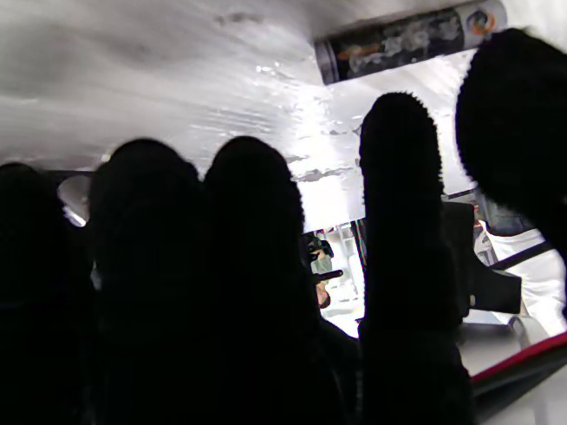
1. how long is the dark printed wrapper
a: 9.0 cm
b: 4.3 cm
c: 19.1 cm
b
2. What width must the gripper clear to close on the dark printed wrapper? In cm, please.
1.0 cm
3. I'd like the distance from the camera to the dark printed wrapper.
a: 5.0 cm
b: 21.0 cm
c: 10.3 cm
c
